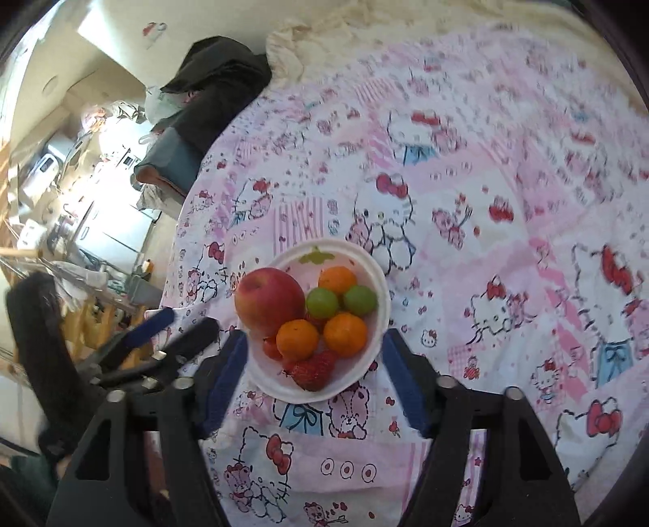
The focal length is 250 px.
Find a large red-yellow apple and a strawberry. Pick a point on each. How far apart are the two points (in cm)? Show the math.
Large red-yellow apple: at (269, 299), depth ~ 26.1 cm
Strawberry: at (312, 374), depth ~ 22.1 cm
Difference across the image ~ 8.1 cm
Depth difference = 26.1 - 22.1 = 4.0 cm
Total distance = sqrt(difference across the image**2 + depth difference**2) = sqrt(8.1**2 + 4.0**2) = 9.0 cm
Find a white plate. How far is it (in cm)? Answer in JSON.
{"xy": [264, 370], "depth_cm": 27.8}
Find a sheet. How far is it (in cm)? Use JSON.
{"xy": [485, 165], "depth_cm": 22.6}
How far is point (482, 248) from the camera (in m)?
0.207
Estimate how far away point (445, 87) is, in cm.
31.9
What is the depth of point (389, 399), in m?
0.202
